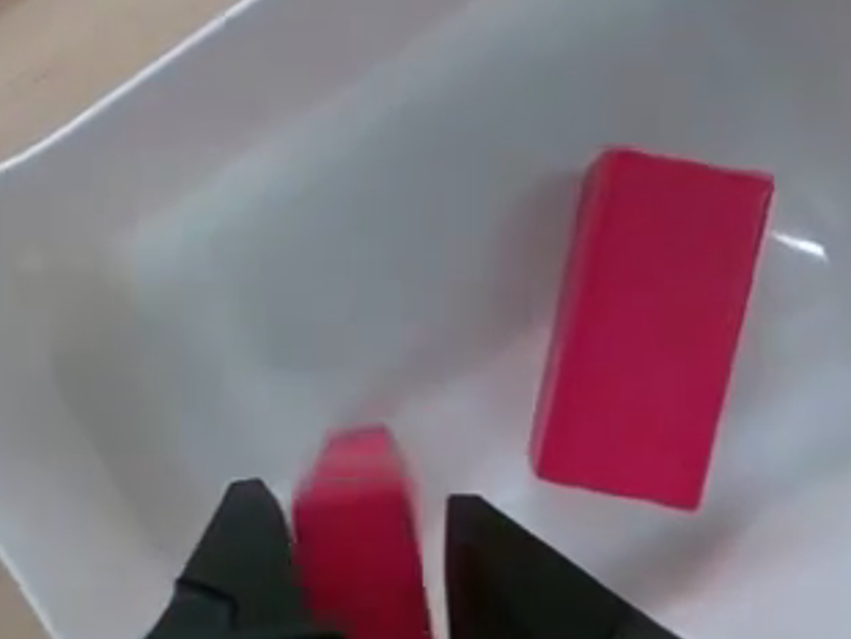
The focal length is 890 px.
Using the red block at 671,218 as the origin, is the white bin at 78,335 up or down along the image's vertical axis? Answer: down
If the robot picked up the white bin at 78,335, which horizontal direction would it need to carry it to reach the red block at 671,218? Answer: right
Would the robot find the red block at 671,218 narrow enough for its fingers, which open to 2 cm? True or false? Answer: false
